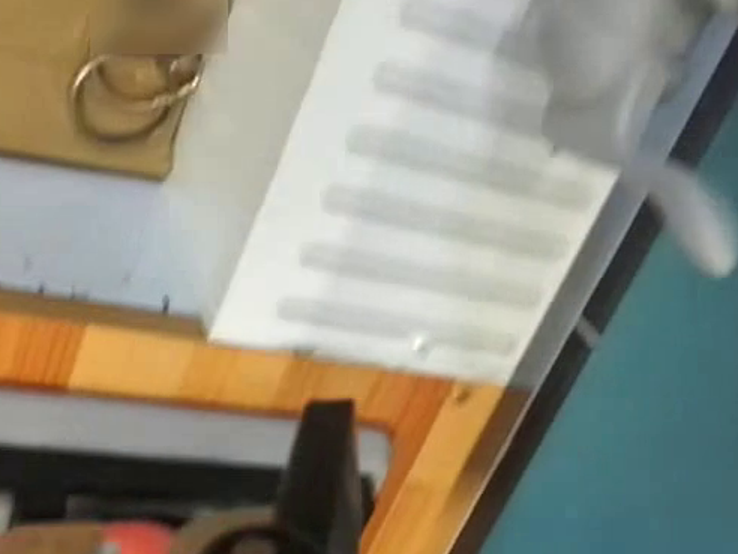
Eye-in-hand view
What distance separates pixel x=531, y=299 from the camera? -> around 33.9 centimeters
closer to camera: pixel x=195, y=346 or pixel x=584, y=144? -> pixel x=584, y=144
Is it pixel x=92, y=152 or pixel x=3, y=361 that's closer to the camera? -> pixel x=3, y=361
